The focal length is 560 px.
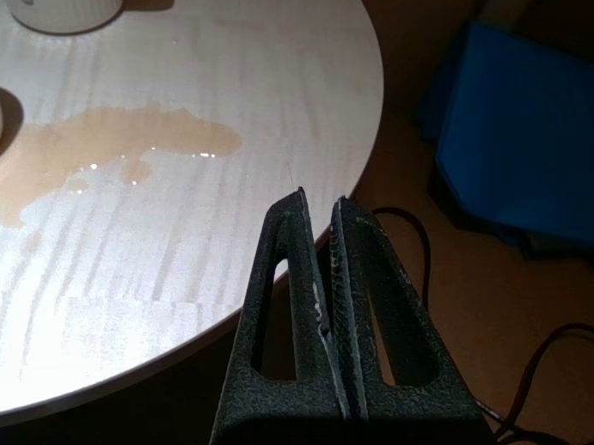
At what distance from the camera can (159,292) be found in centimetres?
30.4

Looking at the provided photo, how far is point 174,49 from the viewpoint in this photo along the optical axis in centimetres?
42.5

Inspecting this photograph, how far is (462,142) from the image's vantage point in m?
0.680

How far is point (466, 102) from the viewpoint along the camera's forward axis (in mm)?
681

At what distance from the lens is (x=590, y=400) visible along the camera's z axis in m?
0.609

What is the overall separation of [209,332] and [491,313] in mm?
460

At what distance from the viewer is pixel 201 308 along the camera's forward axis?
11.81 inches

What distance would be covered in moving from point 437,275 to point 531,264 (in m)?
0.127

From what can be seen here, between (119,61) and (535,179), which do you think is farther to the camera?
(535,179)

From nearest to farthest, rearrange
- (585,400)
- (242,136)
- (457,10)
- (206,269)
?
(206,269)
(242,136)
(585,400)
(457,10)

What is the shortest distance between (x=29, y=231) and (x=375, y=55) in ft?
0.931

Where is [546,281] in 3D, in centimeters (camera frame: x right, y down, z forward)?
(30.9, 7.3, 68.9)

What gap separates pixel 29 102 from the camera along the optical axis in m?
0.379

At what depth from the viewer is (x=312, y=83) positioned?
1.359 ft

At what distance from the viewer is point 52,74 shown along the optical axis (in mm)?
397

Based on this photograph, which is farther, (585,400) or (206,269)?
(585,400)

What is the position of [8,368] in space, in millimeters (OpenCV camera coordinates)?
(-145, 74, 270)

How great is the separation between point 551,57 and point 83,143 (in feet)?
1.995

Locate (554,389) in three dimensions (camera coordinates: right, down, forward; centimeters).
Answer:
(28.4, 18.5, 61.0)

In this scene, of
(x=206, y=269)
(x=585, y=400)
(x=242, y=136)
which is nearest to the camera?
(x=206, y=269)

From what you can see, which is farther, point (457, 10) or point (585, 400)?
point (457, 10)

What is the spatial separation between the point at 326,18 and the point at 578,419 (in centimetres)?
49.2

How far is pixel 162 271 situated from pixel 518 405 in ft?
1.507
